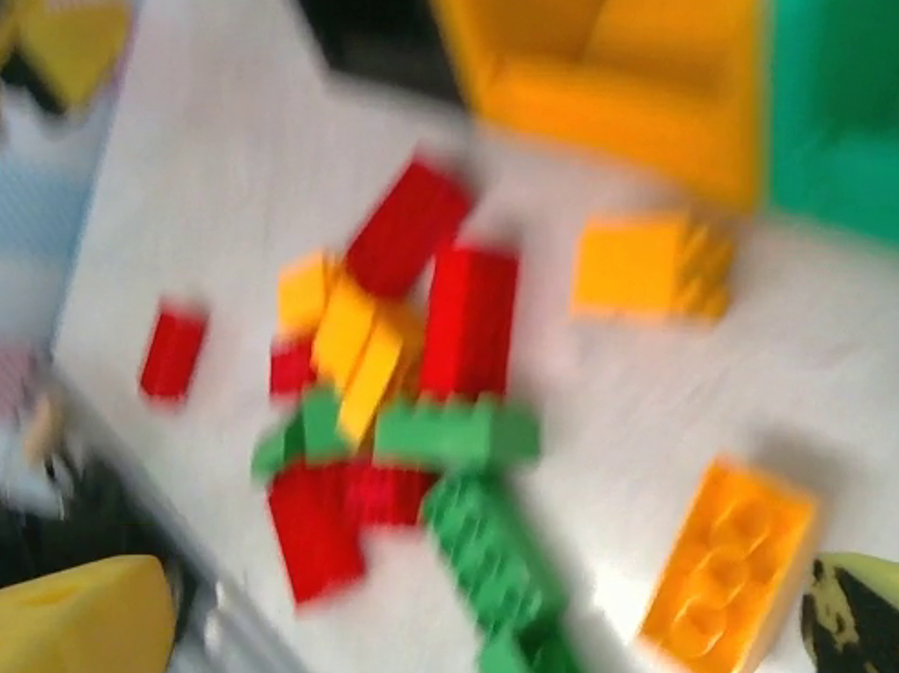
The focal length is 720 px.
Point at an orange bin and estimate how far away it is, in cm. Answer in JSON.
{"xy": [597, 8], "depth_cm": 28.4}
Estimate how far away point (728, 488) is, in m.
0.21
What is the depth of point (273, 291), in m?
0.43
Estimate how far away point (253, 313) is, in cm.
44.1
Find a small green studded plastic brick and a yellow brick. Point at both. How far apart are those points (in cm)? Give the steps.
Small green studded plastic brick: pixel (508, 584), depth ~ 25.9 cm
Yellow brick: pixel (303, 295), depth ~ 35.3 cm
Offset in the image plane ~ 14.6 cm
Depth offset = 35.3 - 25.9 = 9.4 cm
Distance = sqrt(offset in the image plane**2 + depth offset**2) = sqrt(14.6**2 + 9.4**2) = 17.4 cm
